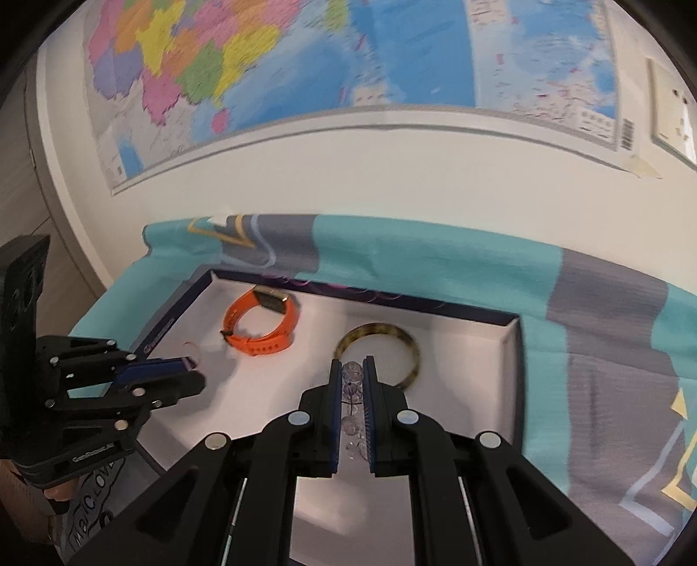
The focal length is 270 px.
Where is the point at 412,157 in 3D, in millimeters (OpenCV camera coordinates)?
(56, -127, 208)

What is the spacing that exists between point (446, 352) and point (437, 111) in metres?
0.193

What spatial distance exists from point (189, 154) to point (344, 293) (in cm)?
31.4

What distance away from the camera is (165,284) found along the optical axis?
32.0 centimetres

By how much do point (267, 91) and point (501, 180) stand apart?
9.52 inches

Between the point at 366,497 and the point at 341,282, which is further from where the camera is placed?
the point at 341,282

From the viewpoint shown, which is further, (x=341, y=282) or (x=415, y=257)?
(x=341, y=282)

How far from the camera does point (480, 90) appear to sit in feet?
0.466

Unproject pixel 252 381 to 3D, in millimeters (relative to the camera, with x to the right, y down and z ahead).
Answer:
(-74, 61, 189)

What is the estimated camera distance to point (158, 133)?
0.907 feet

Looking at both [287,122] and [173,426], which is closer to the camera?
[173,426]

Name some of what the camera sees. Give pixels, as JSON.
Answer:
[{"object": "clear bead bracelet", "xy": [352, 379]}]

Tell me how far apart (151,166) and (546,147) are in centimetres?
55.6

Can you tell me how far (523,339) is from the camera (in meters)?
0.147

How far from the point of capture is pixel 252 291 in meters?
0.237

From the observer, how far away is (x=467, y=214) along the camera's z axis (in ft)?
0.728

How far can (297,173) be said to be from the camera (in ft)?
0.856

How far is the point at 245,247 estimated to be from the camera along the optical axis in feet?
1.120
